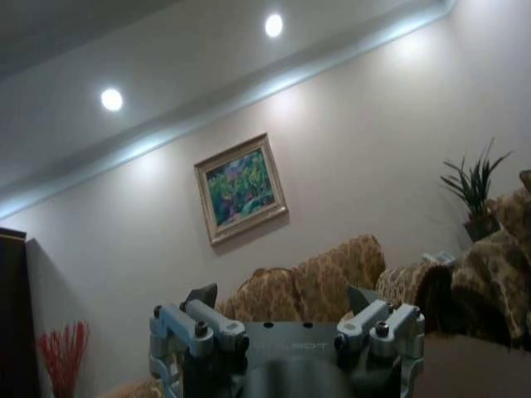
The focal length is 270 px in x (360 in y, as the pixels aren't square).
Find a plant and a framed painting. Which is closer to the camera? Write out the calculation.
Plant: pixel (473, 186), depth ≈ 238.9 cm
Framed painting: pixel (241, 187), depth ≈ 278.4 cm
Depths: 238.9 < 278.4
Closer to the camera: plant
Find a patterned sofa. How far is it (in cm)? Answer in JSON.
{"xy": [311, 283], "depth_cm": 225.7}
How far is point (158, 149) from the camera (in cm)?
290.1
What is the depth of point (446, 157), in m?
2.732
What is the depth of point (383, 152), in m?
2.775
